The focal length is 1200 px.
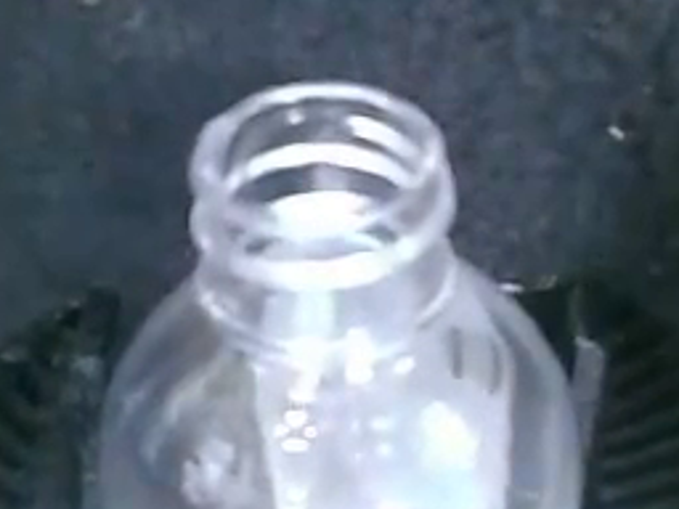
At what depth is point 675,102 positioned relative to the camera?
0.11m

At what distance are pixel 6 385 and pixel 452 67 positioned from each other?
0.166 ft

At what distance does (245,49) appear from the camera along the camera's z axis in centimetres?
10.9

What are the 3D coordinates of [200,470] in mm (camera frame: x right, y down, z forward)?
(-13, 20, 110)

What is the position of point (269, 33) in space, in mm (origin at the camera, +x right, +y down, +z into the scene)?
(-6, -20, 108)

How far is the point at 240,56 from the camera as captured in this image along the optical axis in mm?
109

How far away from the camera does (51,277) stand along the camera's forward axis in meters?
0.13

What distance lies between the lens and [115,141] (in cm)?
11.6

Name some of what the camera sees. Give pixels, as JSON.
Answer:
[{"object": "uncapped bottle", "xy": [327, 481]}]

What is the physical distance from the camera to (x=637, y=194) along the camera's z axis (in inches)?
4.58

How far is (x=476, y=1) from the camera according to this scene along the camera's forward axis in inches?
4.12

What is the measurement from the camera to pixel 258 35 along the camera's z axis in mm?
108

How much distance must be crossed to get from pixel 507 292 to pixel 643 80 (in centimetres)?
2.4

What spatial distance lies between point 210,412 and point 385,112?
3.2 centimetres
